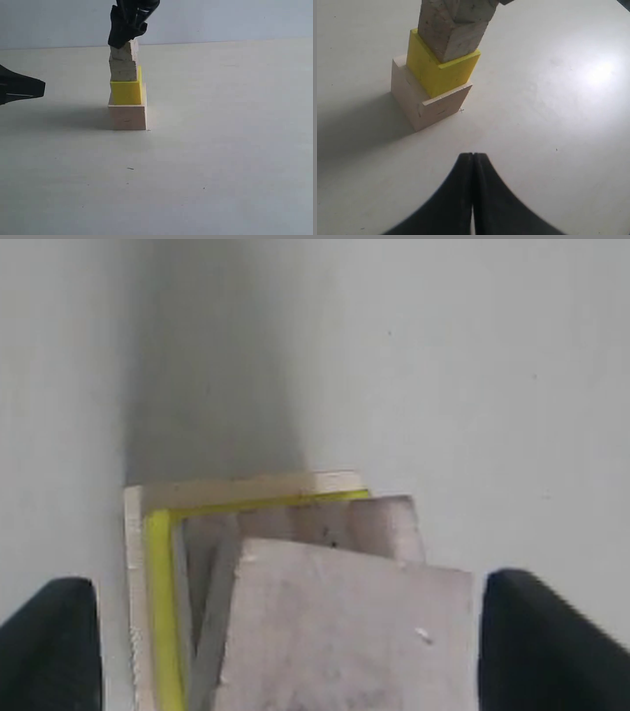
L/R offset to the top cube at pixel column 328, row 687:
right by 6 millimetres
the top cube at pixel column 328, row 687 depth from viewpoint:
135 millimetres
